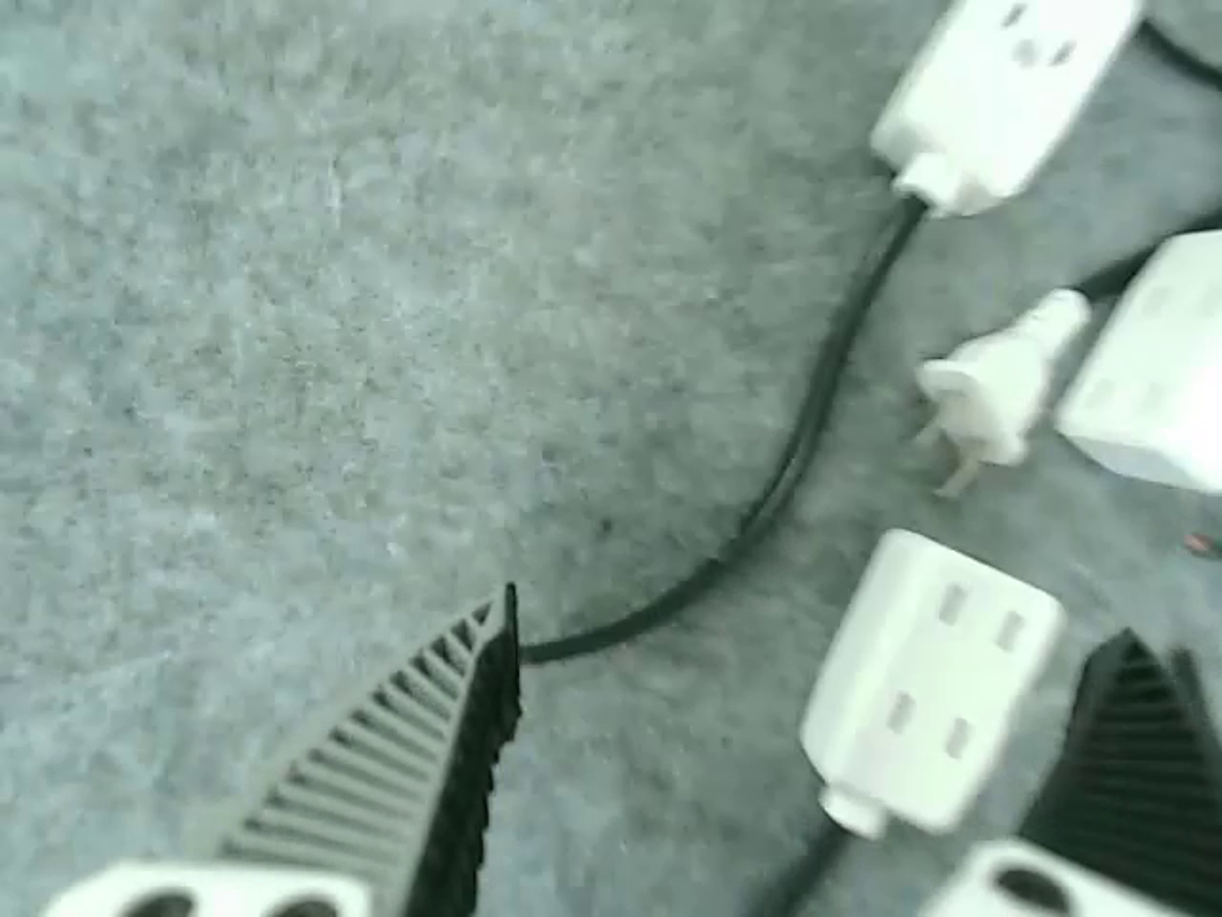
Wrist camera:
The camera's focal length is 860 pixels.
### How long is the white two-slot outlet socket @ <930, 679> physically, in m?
0.056

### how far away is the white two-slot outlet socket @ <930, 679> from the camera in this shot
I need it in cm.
15.6

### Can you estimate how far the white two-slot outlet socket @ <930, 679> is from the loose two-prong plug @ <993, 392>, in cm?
5.6

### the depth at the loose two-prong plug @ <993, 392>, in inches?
6.6

